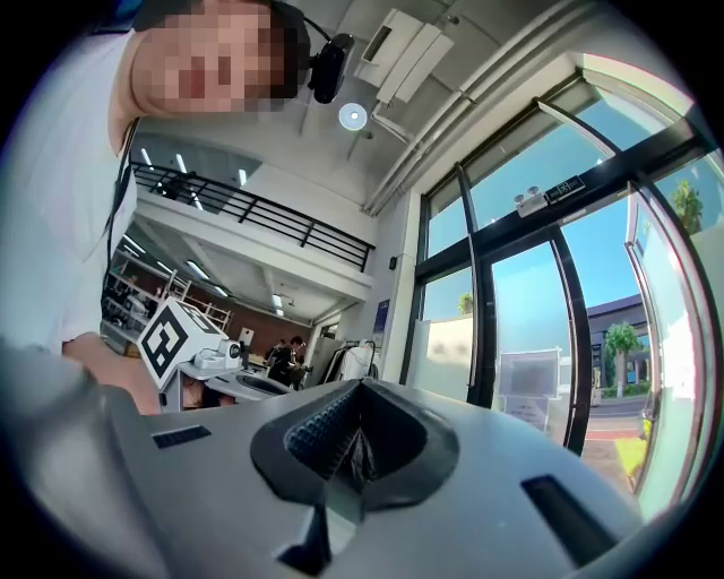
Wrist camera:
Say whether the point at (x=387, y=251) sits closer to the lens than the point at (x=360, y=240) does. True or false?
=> true
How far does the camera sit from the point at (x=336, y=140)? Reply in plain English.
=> The image puts the point at (x=336, y=140) at a depth of 2.34 meters.
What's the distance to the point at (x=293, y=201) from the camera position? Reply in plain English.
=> From the look of it, the point at (x=293, y=201) is 2.75 meters from the camera.
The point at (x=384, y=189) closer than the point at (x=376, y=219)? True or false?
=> true
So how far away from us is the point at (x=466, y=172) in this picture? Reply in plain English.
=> The depth of the point at (x=466, y=172) is 1.81 meters.
